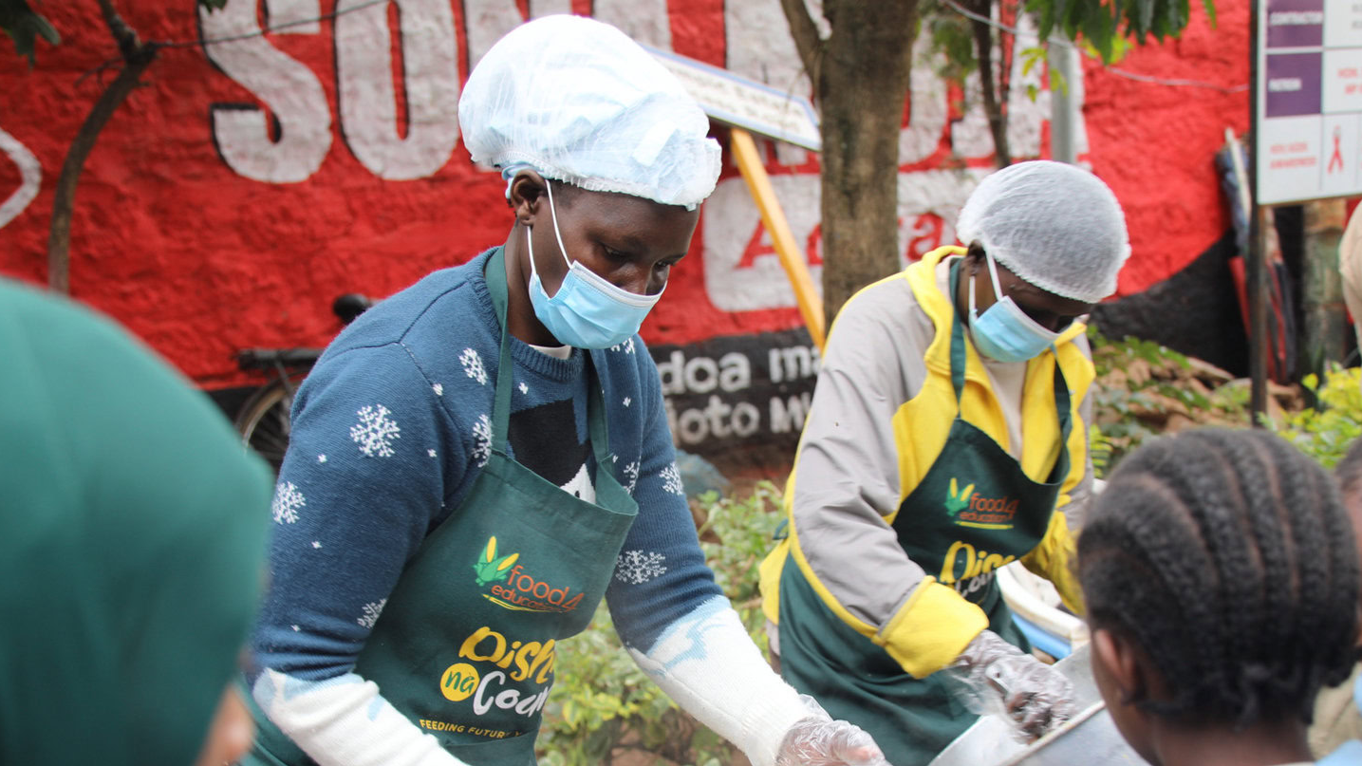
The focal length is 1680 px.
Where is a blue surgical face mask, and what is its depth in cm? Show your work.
Pixel: (585, 301)
Endpoints: (527, 250), (631, 339)
Span in the image = √((631 − 527)² + (339 − 250)²) = 137 px
Real span ≈ 11.2 cm
Depth = focal length × real span / span in the image = 1680 × 11.2 / 137 = 137.3 cm
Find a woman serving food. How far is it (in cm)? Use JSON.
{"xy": [495, 555], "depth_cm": 133.1}
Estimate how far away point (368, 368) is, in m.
1.26
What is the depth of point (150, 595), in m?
0.72
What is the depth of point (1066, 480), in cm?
184.2
